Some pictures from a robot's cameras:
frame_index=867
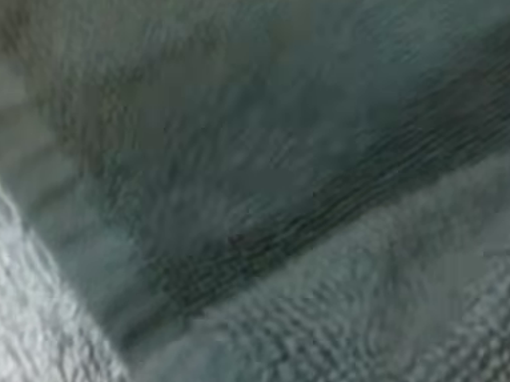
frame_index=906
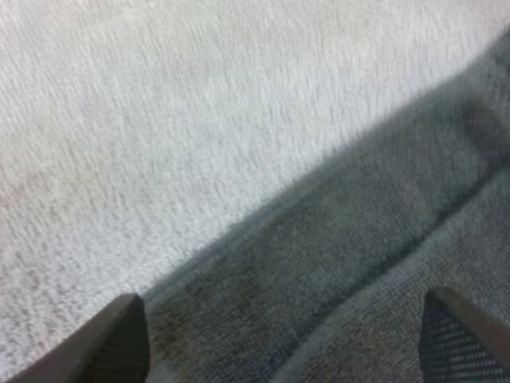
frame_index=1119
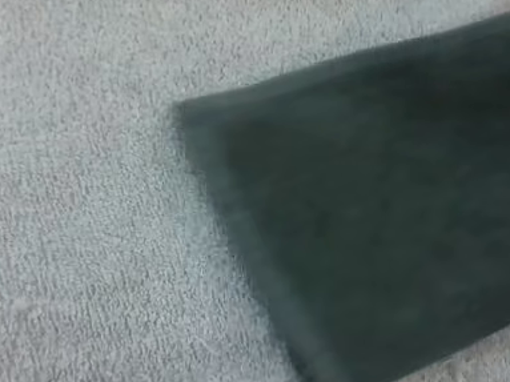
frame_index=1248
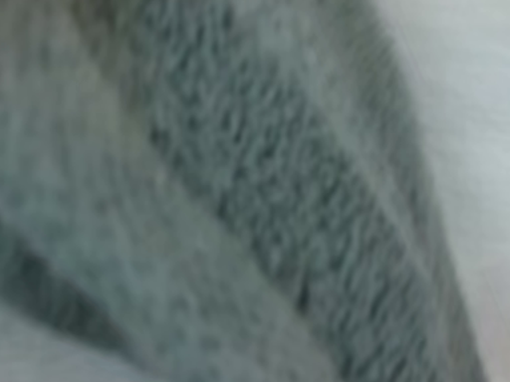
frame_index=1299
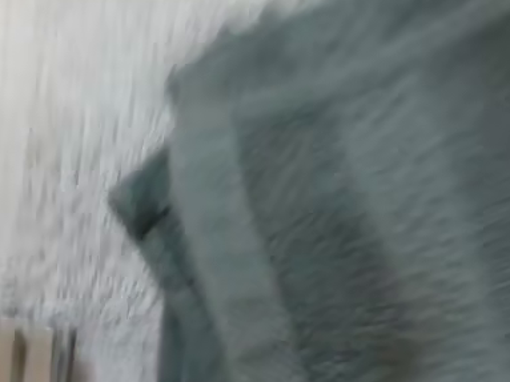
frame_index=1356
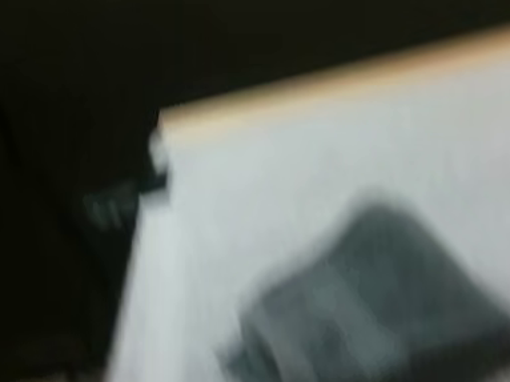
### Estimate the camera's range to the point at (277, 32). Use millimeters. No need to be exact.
1036 mm

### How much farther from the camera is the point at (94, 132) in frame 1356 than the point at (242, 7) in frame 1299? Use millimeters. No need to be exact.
869 mm

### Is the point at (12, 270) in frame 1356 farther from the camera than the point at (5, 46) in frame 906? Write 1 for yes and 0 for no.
1

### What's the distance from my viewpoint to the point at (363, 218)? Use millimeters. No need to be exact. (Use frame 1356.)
571 mm

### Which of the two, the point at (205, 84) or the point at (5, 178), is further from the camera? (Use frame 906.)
The point at (205, 84)

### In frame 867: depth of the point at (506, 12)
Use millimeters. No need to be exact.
143 mm

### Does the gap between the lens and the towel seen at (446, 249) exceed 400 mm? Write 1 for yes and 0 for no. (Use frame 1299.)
0

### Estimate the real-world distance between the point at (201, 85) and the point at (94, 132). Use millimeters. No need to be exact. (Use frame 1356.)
166 mm

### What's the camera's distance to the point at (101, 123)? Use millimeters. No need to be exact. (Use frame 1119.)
339 mm

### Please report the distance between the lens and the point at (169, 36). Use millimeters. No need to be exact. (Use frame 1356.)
1045 mm

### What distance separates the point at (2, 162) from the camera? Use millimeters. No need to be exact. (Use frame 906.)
181 mm

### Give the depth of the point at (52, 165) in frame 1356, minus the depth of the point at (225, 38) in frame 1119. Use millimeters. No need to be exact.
799 mm

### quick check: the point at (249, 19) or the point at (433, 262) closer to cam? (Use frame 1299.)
The point at (433, 262)

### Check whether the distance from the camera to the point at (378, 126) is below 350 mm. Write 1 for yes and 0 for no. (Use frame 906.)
1

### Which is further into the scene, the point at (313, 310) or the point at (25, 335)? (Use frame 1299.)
The point at (25, 335)

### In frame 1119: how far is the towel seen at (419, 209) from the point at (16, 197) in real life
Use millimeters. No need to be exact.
161 mm

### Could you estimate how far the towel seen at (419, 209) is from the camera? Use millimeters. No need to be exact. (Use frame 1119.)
341 mm

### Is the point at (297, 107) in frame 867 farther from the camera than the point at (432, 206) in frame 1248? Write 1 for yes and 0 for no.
0

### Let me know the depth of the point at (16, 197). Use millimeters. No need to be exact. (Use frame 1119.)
317 mm

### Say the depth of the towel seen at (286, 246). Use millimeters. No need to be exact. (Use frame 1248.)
128 mm

